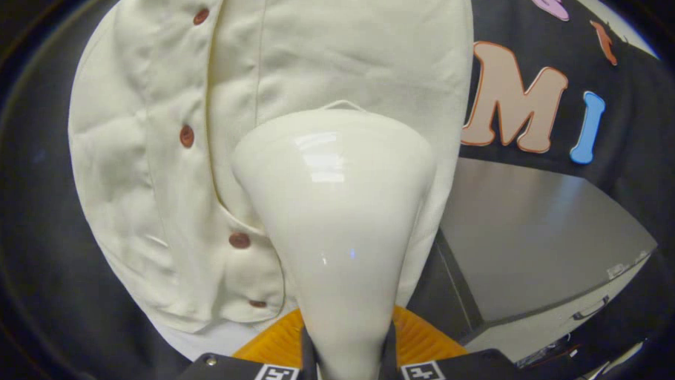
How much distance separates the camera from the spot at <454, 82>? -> approx. 10.7cm
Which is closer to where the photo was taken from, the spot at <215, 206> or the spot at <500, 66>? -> the spot at <215, 206>
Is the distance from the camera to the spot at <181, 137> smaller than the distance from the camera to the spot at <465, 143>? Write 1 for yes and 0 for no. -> 1
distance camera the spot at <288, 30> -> approx. 9.2cm
